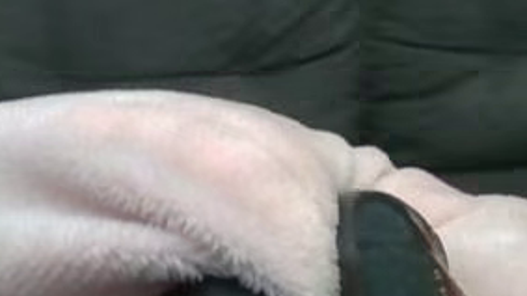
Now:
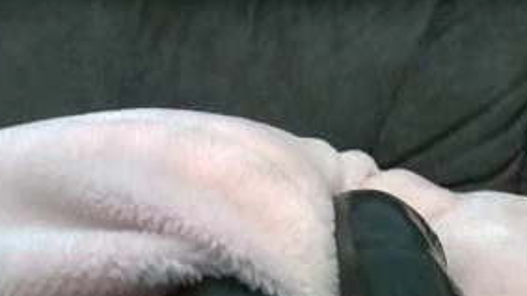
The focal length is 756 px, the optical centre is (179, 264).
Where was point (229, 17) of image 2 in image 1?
out of view
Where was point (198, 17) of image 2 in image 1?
out of view
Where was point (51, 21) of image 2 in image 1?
out of view
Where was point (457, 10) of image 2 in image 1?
out of view
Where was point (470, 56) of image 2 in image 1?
out of view
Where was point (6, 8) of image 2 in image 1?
out of view
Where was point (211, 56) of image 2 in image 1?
out of view
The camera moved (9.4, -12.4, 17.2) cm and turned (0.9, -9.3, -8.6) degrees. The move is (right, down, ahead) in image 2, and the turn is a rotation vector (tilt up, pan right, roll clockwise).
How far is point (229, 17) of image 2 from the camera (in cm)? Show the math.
Match in image 1: out of view, so can't triangulate
Depth by eye ≈ 71.3 cm
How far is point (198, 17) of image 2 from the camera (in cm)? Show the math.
Match in image 1: out of view, so can't triangulate
Depth by eye ≈ 72.1 cm
